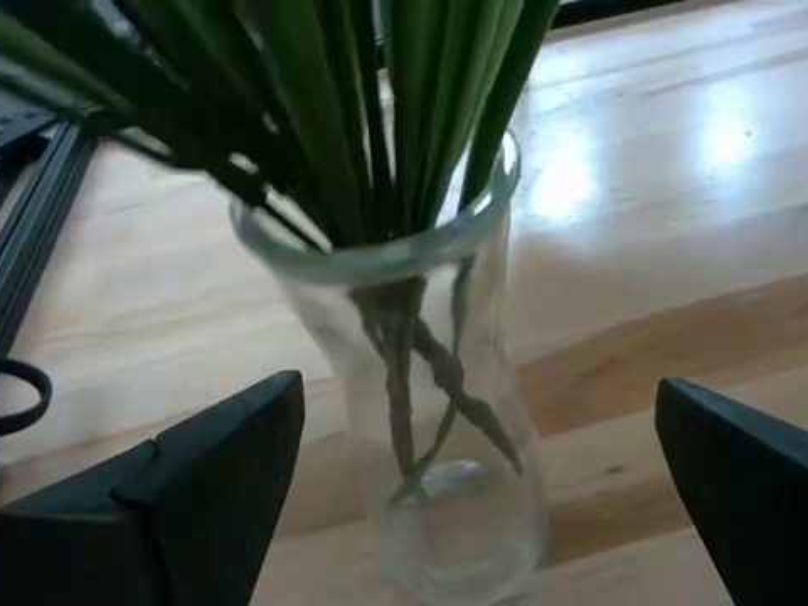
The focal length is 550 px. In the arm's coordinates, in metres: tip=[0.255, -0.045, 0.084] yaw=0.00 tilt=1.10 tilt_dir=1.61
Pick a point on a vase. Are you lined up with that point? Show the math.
Vase: at (473, 448)
Spot straight below the gripper: (491, 561)
Error right in the picture: about -0.004 m
Error up in the picture: about 0.041 m
Picture right, in the arm's axes = (cos(yaw), sin(yaw)) = (cos(0.00), sin(0.00)) = (1.000, 0.000)
Picture up, in the arm's axes = (-sin(yaw), cos(yaw)) = (0.000, 1.000)
Move = error right * picture right + error up * picture up = -0.004 * (1.000, 0.000) + 0.041 * (0.000, 1.000) = (-0.004, 0.041) m
Target = tip + move = (0.255, -0.045) + (-0.004, 0.041) = (0.251, -0.004) m
Length of the move = sqrt((-0.004)^2 + 0.041^2) = 0.041 m
Lined up (within 0.02 m)? 0.041 >= 0.02, so no
